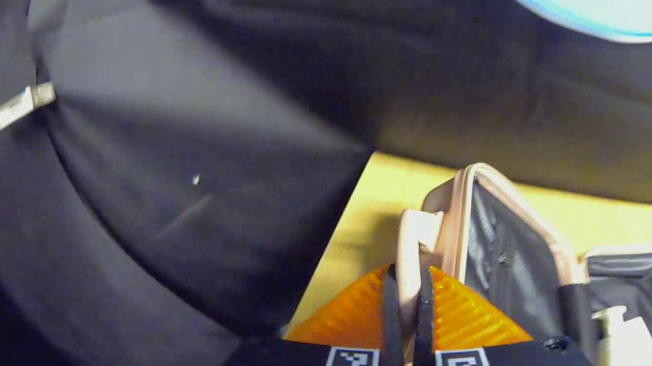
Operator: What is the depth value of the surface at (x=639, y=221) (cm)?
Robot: approx. 37.7 cm
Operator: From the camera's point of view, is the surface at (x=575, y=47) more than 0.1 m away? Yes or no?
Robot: yes
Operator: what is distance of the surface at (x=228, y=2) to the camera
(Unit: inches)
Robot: approx. 11.3 in
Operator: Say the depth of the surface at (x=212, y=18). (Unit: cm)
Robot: approx. 30.8 cm
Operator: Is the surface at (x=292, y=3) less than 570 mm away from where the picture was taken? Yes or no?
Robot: yes
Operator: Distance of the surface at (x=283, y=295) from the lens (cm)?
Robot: approx. 52.6 cm
